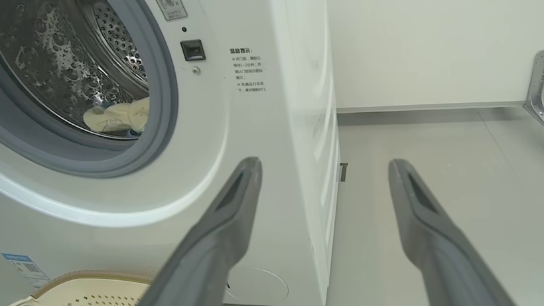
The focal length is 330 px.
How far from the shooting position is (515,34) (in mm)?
758

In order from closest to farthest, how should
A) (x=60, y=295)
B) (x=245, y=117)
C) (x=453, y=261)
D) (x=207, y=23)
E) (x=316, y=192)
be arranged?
1. (x=453, y=261)
2. (x=207, y=23)
3. (x=245, y=117)
4. (x=316, y=192)
5. (x=60, y=295)

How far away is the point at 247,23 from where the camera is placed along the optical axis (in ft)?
0.907

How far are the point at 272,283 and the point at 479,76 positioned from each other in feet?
2.555

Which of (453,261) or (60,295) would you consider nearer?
(453,261)

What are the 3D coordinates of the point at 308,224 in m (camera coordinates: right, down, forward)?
(0.046, 0.088, 0.409)

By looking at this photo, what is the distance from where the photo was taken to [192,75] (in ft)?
1.104

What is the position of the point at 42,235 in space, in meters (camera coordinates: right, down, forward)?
(-0.340, 0.122, 0.528)

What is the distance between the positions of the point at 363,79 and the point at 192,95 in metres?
0.665

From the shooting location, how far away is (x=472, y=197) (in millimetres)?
681

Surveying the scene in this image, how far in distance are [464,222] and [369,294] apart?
10.22 inches

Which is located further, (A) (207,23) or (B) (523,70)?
(B) (523,70)

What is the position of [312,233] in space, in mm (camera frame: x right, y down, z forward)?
(52, 103, 423)

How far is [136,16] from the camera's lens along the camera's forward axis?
0.311 m

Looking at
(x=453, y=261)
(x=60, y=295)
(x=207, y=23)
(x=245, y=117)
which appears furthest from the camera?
(x=60, y=295)

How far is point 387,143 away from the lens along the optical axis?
2.975 ft

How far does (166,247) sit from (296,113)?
0.946ft

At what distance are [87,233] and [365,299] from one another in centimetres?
43.9

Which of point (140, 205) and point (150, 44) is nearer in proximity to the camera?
point (150, 44)

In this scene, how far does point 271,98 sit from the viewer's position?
12.33 inches

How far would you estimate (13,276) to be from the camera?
0.734m

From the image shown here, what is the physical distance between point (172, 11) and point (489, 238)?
65.0 cm

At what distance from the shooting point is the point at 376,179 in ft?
2.580
